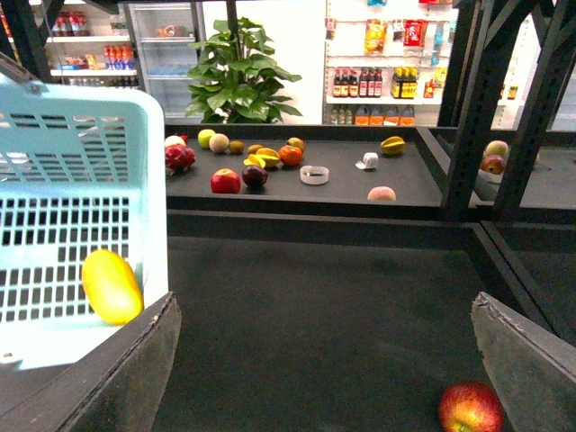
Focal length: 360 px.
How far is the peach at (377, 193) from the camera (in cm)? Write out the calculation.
Real span: about 7.6 cm
Edge pixels: (368, 193), (395, 193)
Span in the image = 395 - 368 = 27 px
Depth = focal length * real span / span in the image = 360 * 7.6 / 27 = 101.3 cm
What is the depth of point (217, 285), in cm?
77.1
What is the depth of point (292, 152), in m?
1.332
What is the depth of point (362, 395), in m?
0.549
